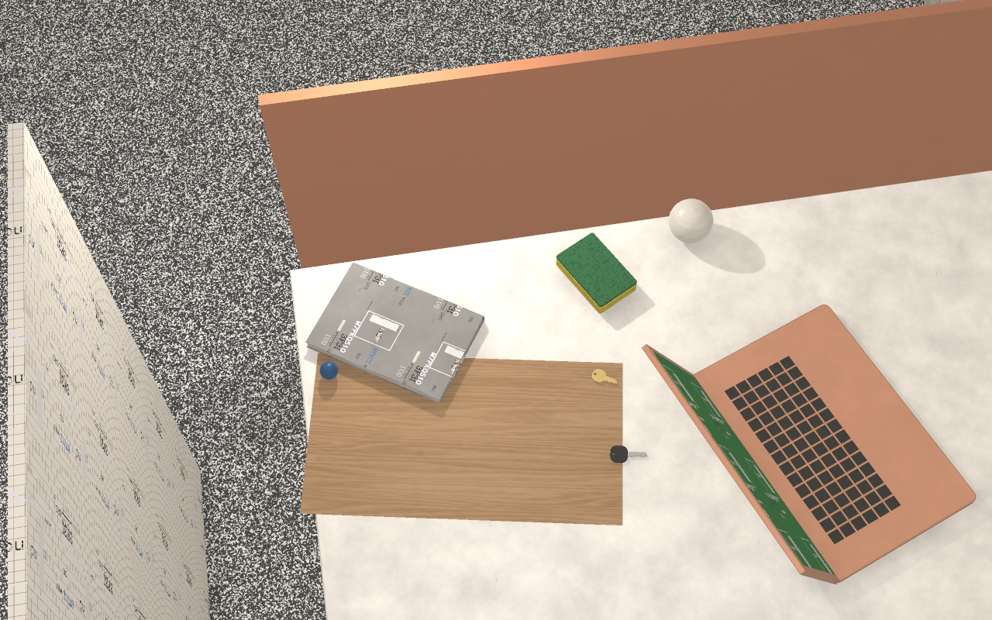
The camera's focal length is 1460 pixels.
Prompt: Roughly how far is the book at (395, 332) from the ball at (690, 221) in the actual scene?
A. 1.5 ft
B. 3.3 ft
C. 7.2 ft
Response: A. 1.5 ft

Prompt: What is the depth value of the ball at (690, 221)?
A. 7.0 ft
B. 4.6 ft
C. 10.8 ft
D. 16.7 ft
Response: A. 7.0 ft

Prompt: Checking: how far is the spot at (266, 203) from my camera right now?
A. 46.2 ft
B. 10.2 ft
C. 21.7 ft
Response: B. 10.2 ft

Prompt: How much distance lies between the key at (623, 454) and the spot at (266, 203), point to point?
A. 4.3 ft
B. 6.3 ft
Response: A. 4.3 ft

